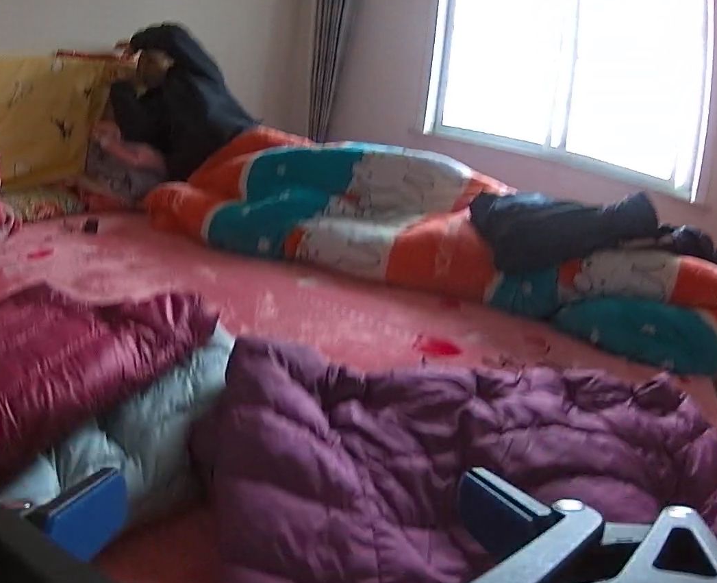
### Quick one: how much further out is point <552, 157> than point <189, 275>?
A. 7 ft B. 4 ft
B.

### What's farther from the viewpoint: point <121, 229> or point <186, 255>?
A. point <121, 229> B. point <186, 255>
A.

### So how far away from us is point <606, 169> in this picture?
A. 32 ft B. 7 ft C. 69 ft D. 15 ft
B.

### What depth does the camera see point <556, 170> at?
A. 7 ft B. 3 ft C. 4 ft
A.

